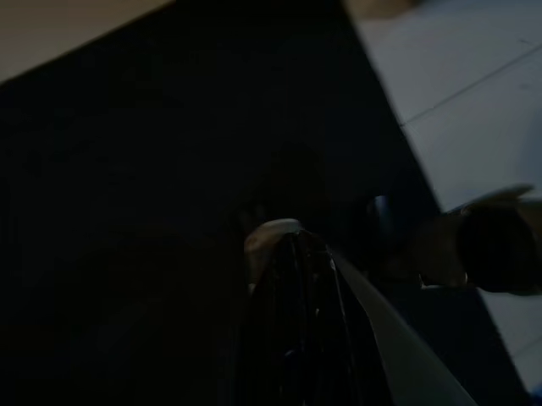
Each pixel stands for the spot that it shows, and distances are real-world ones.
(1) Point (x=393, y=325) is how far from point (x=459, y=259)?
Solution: 11.2 in
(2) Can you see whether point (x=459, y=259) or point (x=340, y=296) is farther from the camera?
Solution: point (x=459, y=259)
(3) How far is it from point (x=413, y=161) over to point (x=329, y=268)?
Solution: 25.1 in
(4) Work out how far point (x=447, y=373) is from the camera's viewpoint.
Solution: 2.7 in
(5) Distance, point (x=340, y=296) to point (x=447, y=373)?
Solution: 1.0 in
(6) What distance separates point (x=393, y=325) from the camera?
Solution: 2.8 in
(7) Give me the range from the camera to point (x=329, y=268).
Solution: 3.4 in
